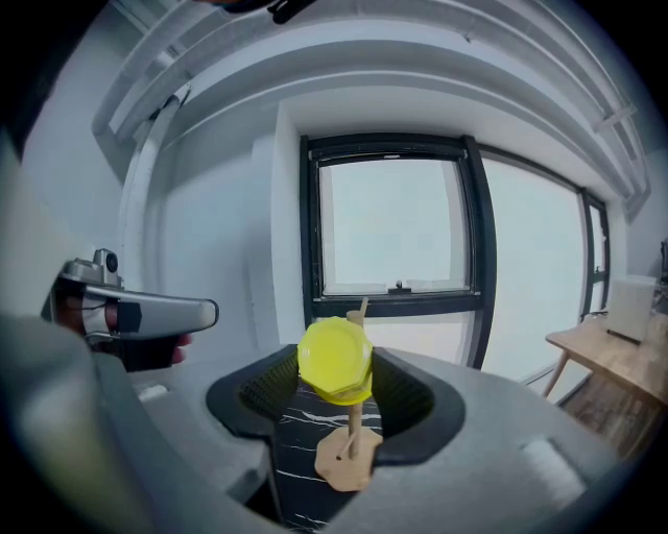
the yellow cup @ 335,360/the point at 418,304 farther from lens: The point at 418,304
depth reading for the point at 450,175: 0.695 m
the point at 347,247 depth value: 0.809 m
